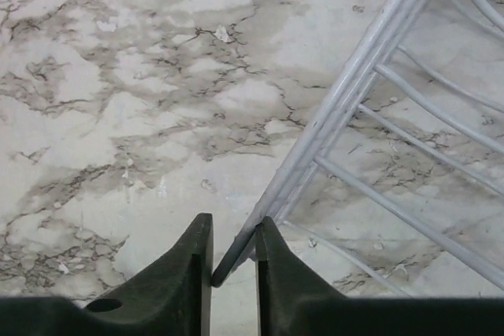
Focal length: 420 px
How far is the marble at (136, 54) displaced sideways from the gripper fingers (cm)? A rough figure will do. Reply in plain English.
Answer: Looks like 8 centimetres to the left.
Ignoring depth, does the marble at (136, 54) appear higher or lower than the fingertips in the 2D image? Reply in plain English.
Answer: In the 2D image, the marble at (136, 54) appears higher than the fingertips.
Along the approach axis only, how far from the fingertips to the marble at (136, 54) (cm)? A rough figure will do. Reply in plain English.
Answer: About 17 centimetres, forward only.
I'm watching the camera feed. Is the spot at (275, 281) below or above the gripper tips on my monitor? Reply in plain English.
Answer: The spot at (275, 281) appears below the gripper tips in the frame.
